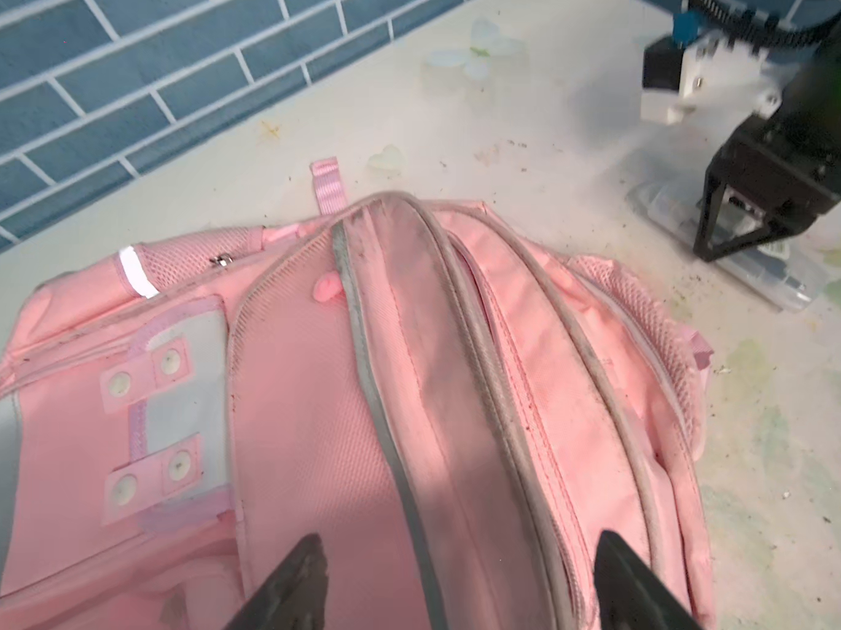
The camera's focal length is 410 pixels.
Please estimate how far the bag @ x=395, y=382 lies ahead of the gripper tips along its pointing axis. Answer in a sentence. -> Moving straight along its axis, the tool tip reaches the level of the bag @ x=395, y=382 after 9.4 cm.
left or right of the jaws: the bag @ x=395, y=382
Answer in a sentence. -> Aligning the TCP with the bag @ x=395, y=382 requires a shift to the left.
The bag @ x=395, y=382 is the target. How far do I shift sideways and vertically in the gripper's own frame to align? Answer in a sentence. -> In gripper coordinates, pointing the fingers straight at the bag @ x=395, y=382 calls for a shift of 2.6 cm left and 2.4 cm down.
